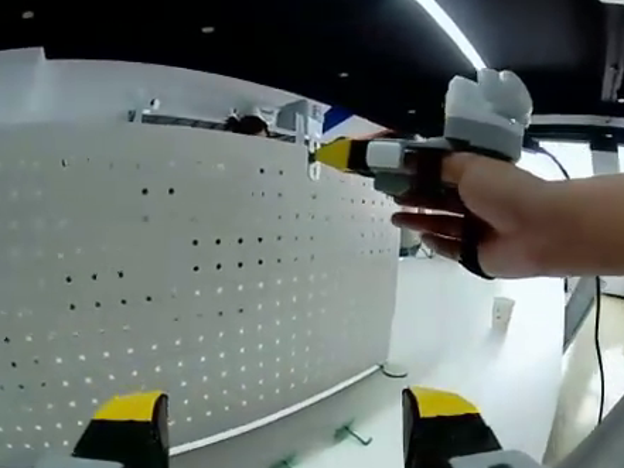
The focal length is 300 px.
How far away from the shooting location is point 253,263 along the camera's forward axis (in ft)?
1.074

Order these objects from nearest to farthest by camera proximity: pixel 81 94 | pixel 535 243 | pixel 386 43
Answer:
pixel 535 243 < pixel 81 94 < pixel 386 43

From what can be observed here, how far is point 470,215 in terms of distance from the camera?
224mm

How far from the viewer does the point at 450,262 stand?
1927 mm

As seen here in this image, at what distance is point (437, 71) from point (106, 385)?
3.971 metres

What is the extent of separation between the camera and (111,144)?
0.215 meters

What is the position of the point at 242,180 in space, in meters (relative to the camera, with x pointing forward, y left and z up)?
(0.311, 0.073, 0.058)

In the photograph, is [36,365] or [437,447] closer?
[437,447]

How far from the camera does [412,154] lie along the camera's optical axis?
0.210m

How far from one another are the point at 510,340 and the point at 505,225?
0.653 meters

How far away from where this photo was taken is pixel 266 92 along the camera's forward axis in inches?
123.17

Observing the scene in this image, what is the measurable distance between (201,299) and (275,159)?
6.93 inches

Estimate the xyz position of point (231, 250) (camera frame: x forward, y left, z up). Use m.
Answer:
(0.307, 0.085, -0.018)

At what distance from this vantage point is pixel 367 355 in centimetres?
49.8

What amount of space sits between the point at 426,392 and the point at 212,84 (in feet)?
10.606

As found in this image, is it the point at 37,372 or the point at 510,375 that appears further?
the point at 510,375

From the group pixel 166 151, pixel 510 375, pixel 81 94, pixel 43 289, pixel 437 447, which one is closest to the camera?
pixel 437 447

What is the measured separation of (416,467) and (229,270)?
27.4 cm

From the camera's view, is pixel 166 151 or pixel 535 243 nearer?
pixel 535 243

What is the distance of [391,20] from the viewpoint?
222.0cm

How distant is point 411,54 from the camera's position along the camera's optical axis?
9.030ft

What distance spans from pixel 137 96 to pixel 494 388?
304.2 centimetres

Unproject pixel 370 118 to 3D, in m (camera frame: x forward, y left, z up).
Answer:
(4.300, -0.911, 1.776)
